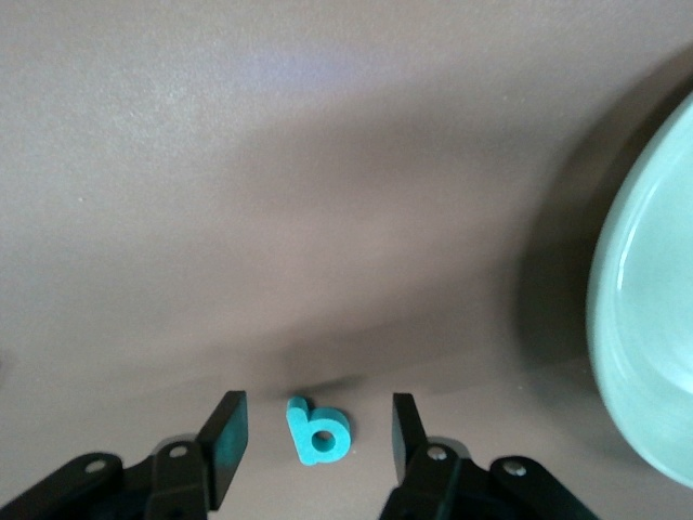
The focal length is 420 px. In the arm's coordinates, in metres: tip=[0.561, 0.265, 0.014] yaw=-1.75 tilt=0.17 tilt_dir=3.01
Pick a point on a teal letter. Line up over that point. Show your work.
Teal letter: at (321, 433)
Spot straight below the gripper: (323, 386)
Offset right in the image ≈ -0.001 m
Offset up in the image ≈ -0.023 m
Image right, in the arm's axes = (cos(yaw), sin(yaw)) = (cos(-1.75), sin(-1.75)) = (-0.178, -0.984)
Image up, in the arm's axes = (-sin(yaw), cos(yaw)) = (0.984, -0.178)
Move = offset right × image right + offset up × image up = -0.001 × (-0.178, -0.984) + (-0.023) × (0.984, -0.178) = (-0.022, 0.005) m
New position = tip + move = (0.561, 0.265) + (-0.022, 0.005) = (0.539, 0.270) m
Distance to move = √((-0.022)² + 0.005²) = 0.023 m
Already lined up (within 0.02 m)? 0.023 ≥ 0.02, so no
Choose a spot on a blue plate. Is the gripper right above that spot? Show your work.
Blue plate: at (641, 278)
Spot straight below the gripper: (323, 386)
Offset right in the image ≈ 0.126 m
Offset up in the image ≈ 0.050 m
Image right, in the arm's axes = (cos(yaw), sin(yaw)) = (cos(-1.75), sin(-1.75)) = (-0.178, -0.984)
Image up, in the arm's axes = (-sin(yaw), cos(yaw)) = (0.984, -0.178)
Move = offset right × image right + offset up × image up = 0.126 × (-0.178, -0.984) + 0.050 × (0.984, -0.178) = (0.027, -0.133) m
New position = tip + move = (0.561, 0.265) + (0.027, -0.133) = (0.588, 0.132) m
Distance to move = √(0.027² + (-0.133)²) = 0.136 m
Lined up (within 0.02 m)? 0.136 ≥ 0.02, so no
